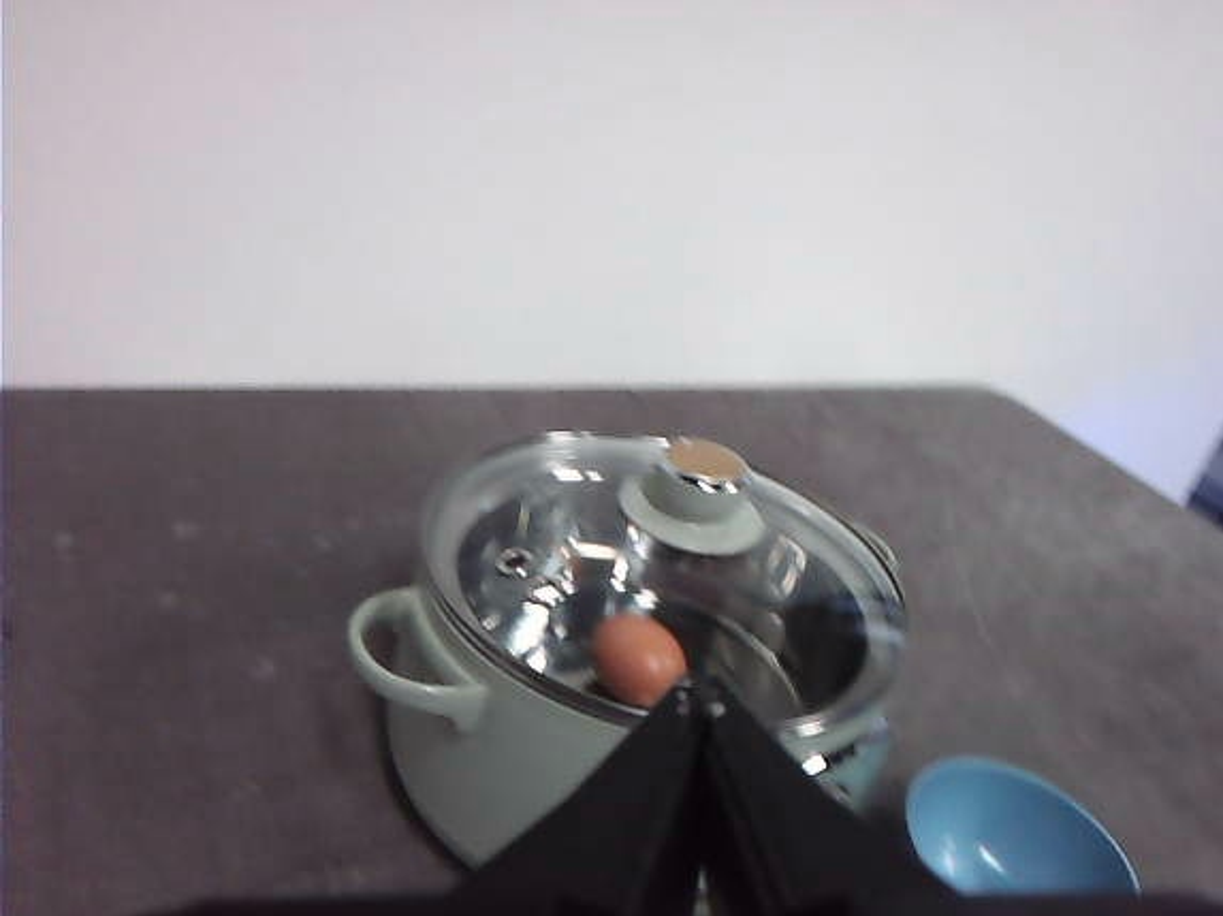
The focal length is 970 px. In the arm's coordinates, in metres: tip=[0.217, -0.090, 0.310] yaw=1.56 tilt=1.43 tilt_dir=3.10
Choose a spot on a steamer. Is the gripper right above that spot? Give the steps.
Steamer: pixel (558, 707)
Spot straight below the gripper: below the picture
Error right in the picture ≈ -0.016 m
Error up in the picture ≈ 0.186 m
Picture right, in the arm's axes = (cos(yaw), sin(yaw)) = (cos(1.56), sin(1.56)) = (0.011, 1.000)
Picture up, in the arm's axes = (-sin(yaw), cos(yaw)) = (-1.000, 0.011)
Move = error right × picture right + error up × picture up = -0.016 × (0.011, 1.000) + 0.186 × (-1.000, 0.011) = (-0.186, -0.014) m
Goal = tip + move = (0.217, -0.090) + (-0.186, -0.014) = (0.031, -0.104) m
Distance to move = √((-0.186)² + (-0.014)²) = 0.187 m
Lined up (within 0.02 m)? 0.187 ≥ 0.02, so no
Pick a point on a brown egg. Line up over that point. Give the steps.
Brown egg: pixel (637, 656)
Spot straight below the gripper: below the picture
Error right in the picture ≈ 0.022 m
Error up in the picture ≈ 0.316 m
Picture right, in the arm's axes = (cos(yaw), sin(yaw)) = (cos(1.56), sin(1.56)) = (0.011, 1.000)
Picture up, in the arm's axes = (-sin(yaw), cos(yaw)) = (-1.000, 0.011)
Move = error right × picture right + error up × picture up = 0.022 × (0.011, 1.000) + 0.316 × (-1.000, 0.011) = (-0.316, 0.025) m
Goal = tip + move = (0.217, -0.090) + (-0.316, 0.025) = (-0.099, -0.065) m
Distance to move = √((-0.316)² + 0.025²) = 0.317 m
Lined up before moving (within 0.02 m)? 0.317 ≥ 0.02, so no
